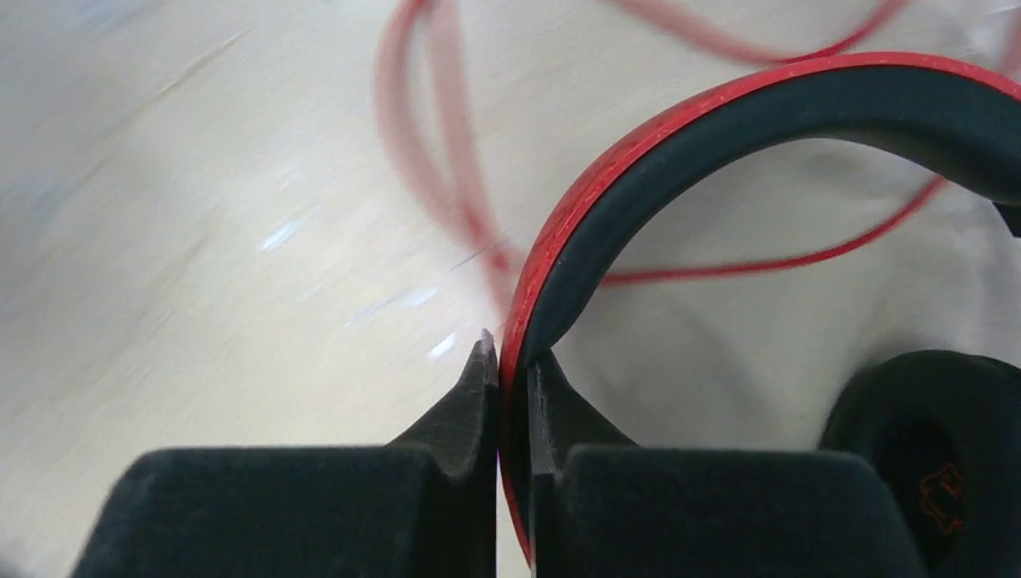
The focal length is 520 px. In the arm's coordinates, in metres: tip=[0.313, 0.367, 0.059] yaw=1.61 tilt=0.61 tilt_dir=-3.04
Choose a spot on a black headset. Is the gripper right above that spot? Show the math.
Black headset: at (926, 412)
Where the gripper would land: (521, 302)
Offset right in the picture ≈ 0.128 m
Offset up in the picture ≈ -0.024 m
Picture right, in the arm's axes = (cos(yaw), sin(yaw)) = (cos(1.61), sin(1.61)) = (-0.039, 0.999)
Picture up, in the arm's axes = (-sin(yaw), cos(yaw)) = (-0.999, -0.039)
Move = offset right × picture right + offset up × picture up = 0.128 × (-0.039, 0.999) + (-0.024) × (-0.999, -0.039) = (0.019, 0.129) m
Goal = tip + move = (0.313, 0.367) + (0.019, 0.129) = (0.332, 0.496) m
Distance to move = √(0.019² + 0.129²) = 0.130 m
Lined up (within 0.02 m)? 0.130 ≥ 0.02, so no
